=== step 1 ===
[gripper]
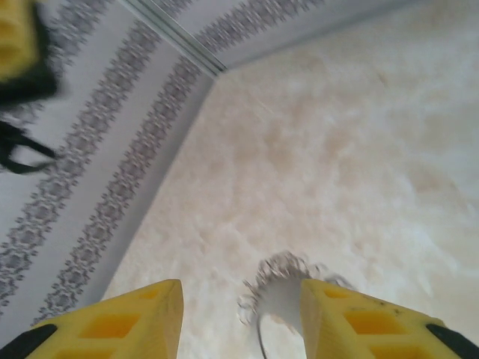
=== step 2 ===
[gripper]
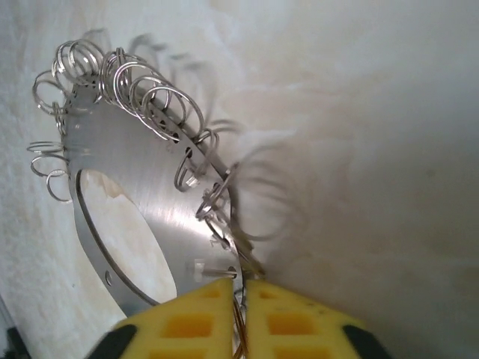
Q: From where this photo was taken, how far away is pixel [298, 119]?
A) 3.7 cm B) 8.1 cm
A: B
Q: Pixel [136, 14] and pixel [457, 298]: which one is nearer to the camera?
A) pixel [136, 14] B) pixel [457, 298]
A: B
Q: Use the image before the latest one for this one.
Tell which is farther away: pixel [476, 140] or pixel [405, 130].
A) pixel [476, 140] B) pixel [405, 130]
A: B
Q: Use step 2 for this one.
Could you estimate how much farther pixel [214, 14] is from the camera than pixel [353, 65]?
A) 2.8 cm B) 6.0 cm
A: A
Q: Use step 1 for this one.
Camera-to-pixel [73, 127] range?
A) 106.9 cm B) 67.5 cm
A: B
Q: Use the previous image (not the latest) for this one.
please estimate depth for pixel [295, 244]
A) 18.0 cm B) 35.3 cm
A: B
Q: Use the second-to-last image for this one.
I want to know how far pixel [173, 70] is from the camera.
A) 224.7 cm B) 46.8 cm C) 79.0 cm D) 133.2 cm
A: C
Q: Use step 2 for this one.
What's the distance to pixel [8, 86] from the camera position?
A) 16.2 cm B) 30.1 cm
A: B
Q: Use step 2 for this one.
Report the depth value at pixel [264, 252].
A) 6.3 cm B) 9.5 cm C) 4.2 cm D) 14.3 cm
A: B
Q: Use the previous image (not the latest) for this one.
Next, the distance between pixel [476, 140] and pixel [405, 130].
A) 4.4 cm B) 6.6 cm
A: B
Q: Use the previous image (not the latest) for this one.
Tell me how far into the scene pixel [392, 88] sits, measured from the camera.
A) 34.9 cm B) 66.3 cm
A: A
